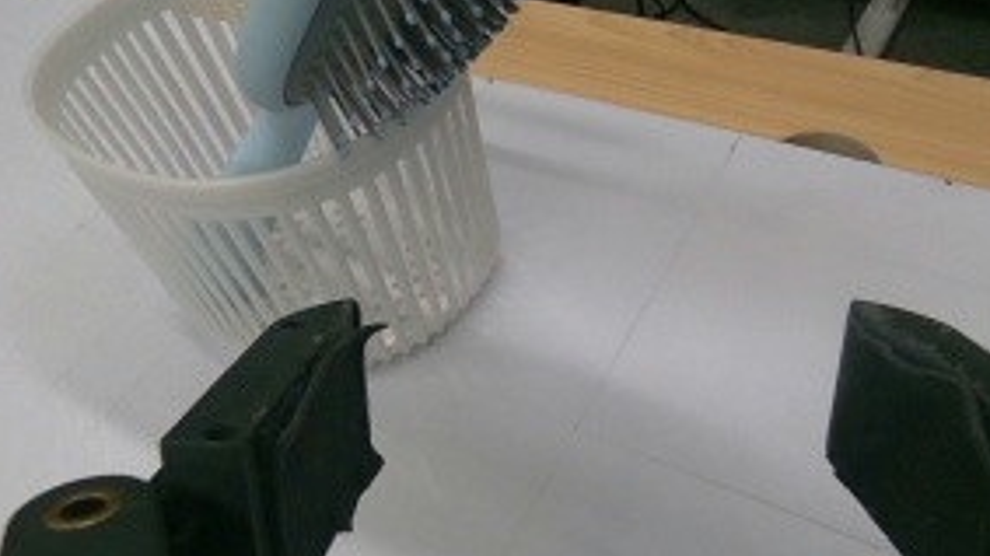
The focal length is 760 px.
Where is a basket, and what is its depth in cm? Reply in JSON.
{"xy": [365, 225], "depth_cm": 21.4}
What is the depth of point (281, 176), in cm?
18.1
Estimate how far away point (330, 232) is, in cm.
20.2
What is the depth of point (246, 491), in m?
0.069
